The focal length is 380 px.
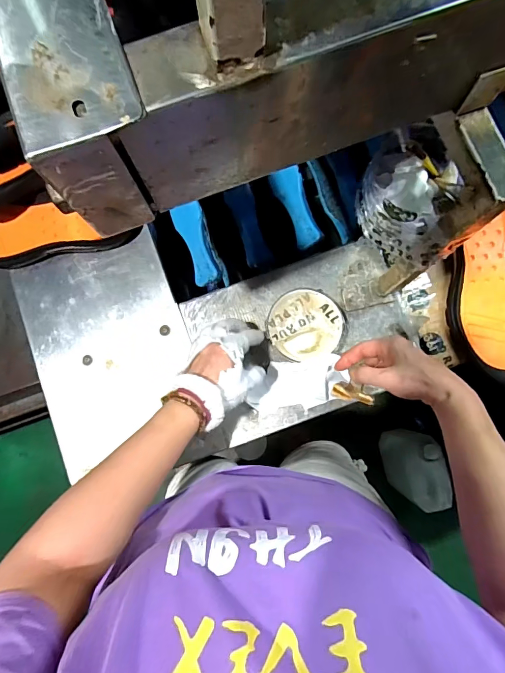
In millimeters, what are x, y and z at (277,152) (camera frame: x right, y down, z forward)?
(17, -123, 257)

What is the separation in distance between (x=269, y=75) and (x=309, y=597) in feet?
0.939

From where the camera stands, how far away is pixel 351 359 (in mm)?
472

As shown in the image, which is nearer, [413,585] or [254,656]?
[254,656]

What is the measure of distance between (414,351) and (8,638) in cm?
41.4

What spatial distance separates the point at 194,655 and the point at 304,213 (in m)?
0.640

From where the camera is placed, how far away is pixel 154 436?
39.0cm

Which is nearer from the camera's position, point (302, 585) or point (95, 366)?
point (302, 585)

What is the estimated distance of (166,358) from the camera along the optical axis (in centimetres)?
60.6

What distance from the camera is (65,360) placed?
1.970ft

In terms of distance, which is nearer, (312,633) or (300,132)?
(312,633)

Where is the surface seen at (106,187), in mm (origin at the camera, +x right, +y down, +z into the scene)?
(-83, -85, 219)

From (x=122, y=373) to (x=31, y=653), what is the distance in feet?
1.350

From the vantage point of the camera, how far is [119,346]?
0.607 meters

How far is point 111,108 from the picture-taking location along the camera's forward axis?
0.606 ft

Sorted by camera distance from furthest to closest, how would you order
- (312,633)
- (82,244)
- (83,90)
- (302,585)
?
(82,244) > (302,585) > (312,633) > (83,90)

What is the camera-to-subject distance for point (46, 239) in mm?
620

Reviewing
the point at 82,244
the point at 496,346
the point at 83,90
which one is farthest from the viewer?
the point at 82,244

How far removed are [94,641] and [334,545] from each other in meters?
0.150

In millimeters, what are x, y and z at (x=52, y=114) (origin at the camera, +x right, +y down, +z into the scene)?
(-97, -108, 186)

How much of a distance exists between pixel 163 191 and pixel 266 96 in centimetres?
8.7

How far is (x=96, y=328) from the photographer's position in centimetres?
61.3

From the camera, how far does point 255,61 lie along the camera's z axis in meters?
0.187
